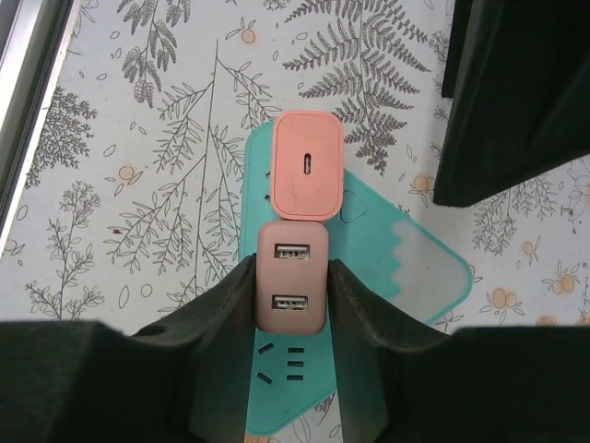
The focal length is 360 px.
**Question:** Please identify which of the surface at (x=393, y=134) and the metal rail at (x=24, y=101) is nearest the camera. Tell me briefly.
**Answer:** It looks like the metal rail at (x=24, y=101) is nearer.

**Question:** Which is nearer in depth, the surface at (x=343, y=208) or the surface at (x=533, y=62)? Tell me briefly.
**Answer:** The closer one is the surface at (x=533, y=62).

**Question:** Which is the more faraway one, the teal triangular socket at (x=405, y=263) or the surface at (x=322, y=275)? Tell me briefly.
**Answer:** The more distant is the teal triangular socket at (x=405, y=263).

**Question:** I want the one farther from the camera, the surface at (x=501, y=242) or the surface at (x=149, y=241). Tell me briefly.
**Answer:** That's the surface at (x=501, y=242).

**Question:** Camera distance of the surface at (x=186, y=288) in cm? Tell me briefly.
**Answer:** Looks like 19.4 cm.

